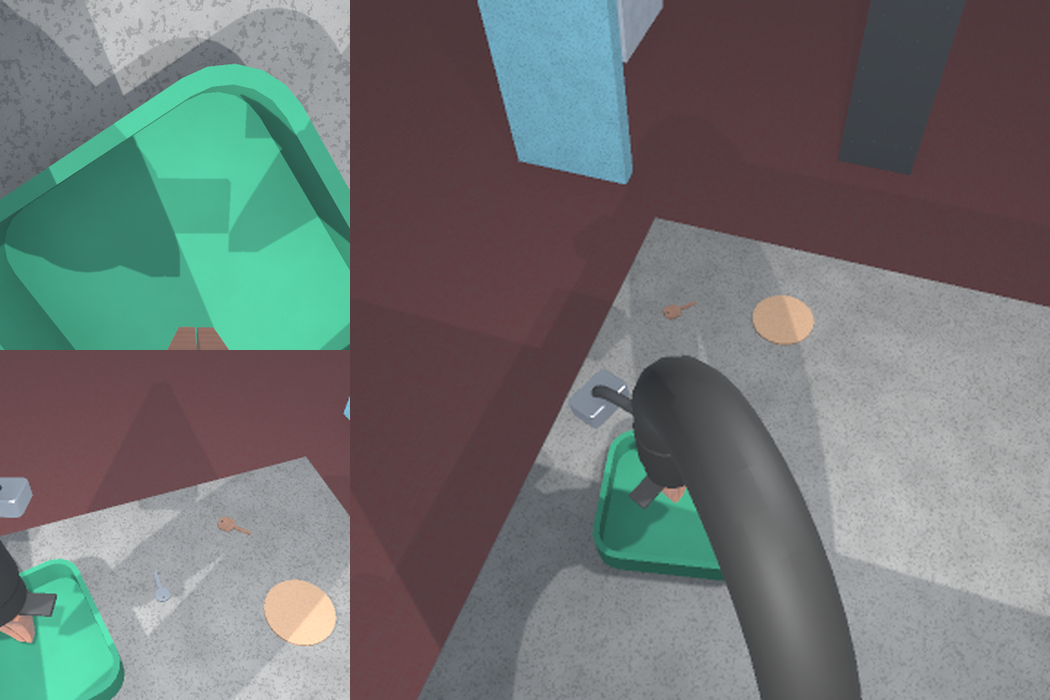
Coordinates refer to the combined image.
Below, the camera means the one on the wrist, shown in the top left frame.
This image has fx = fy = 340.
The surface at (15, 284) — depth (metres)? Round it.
around 0.18 m
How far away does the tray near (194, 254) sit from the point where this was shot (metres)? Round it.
around 0.19 m
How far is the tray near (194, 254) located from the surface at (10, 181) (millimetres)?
around 107 mm
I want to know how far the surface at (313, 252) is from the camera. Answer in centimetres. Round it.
around 19 cm
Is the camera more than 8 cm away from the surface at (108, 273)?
yep
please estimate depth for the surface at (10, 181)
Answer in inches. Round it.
around 7 in
